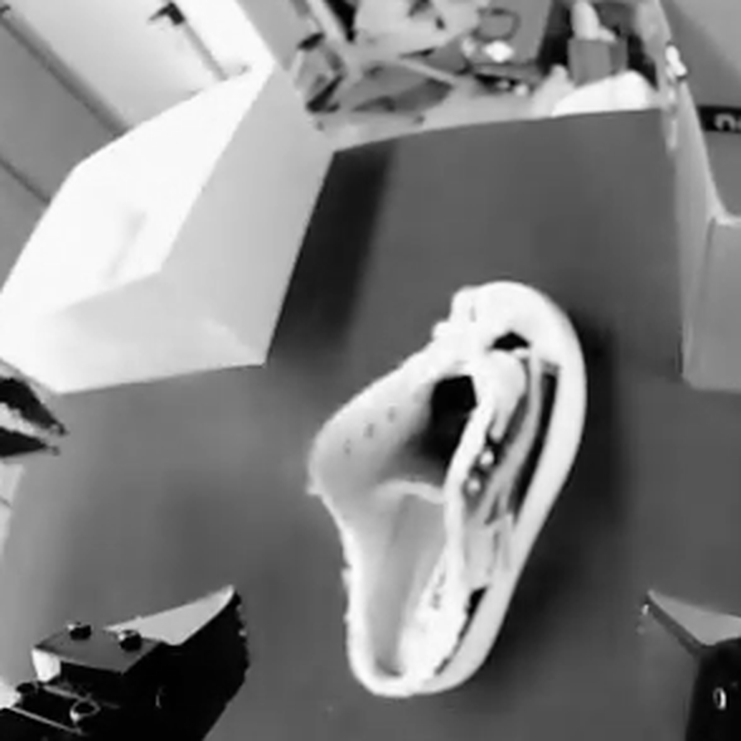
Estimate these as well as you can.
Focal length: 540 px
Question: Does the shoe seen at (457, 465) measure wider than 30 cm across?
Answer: No.

